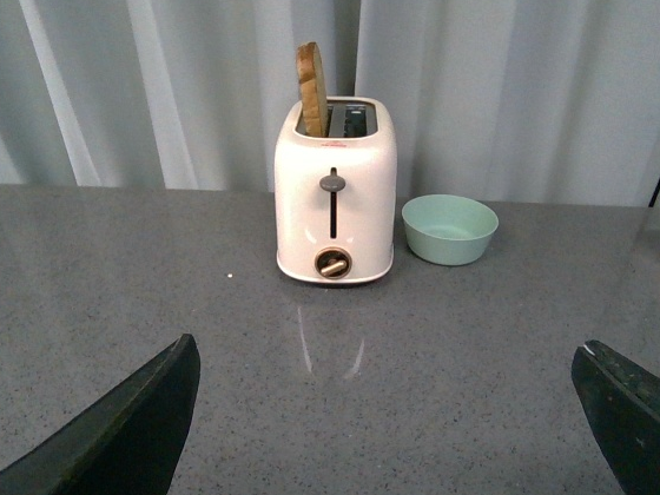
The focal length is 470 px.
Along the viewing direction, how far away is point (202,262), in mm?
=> I'd say 583 millimeters.
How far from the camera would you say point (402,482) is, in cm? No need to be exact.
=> It's 33 centimeters away.
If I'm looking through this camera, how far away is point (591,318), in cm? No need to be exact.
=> Close to 49 centimeters.
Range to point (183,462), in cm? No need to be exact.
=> Close to 34 centimeters.
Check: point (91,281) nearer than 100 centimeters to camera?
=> yes
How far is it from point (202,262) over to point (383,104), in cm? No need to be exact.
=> Best guess: 33 centimeters.
